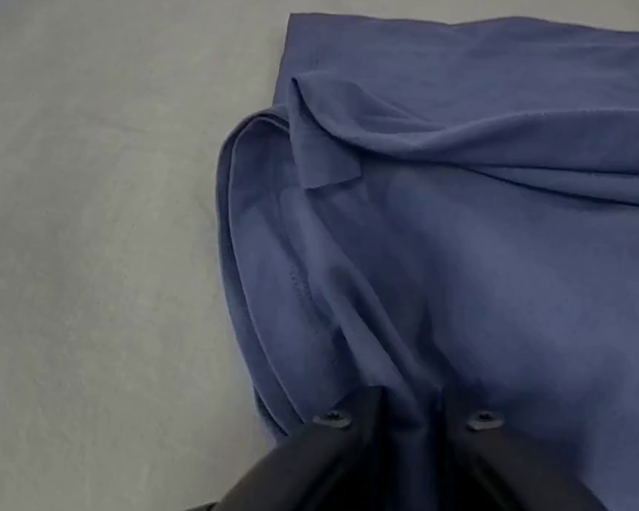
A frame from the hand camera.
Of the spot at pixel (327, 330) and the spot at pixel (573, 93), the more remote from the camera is the spot at pixel (573, 93).
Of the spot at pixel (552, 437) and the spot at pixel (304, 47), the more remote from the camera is the spot at pixel (304, 47).
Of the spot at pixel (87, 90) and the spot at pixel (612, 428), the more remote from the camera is the spot at pixel (87, 90).
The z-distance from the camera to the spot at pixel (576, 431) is 0.09 m.
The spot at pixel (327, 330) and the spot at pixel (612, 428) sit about 0.09 m from each other.
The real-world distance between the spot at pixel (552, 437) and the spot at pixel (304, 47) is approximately 0.22 m.
